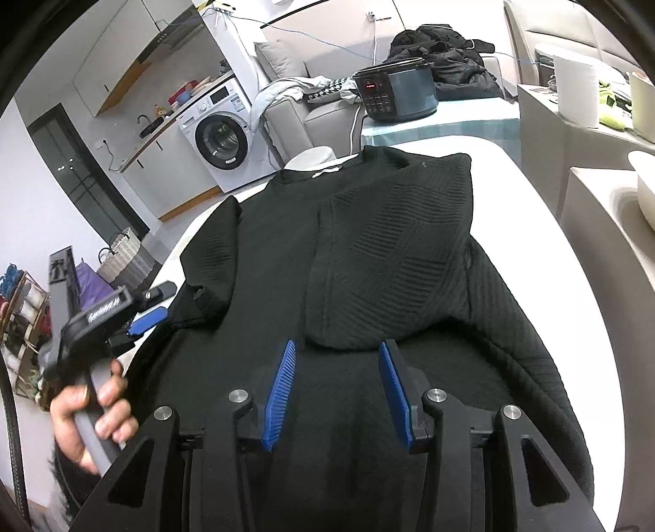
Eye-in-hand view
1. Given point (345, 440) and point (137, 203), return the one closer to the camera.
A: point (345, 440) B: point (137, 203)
A
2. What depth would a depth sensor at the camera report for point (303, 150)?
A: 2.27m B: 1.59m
B
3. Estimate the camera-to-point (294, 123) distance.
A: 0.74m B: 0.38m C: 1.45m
C
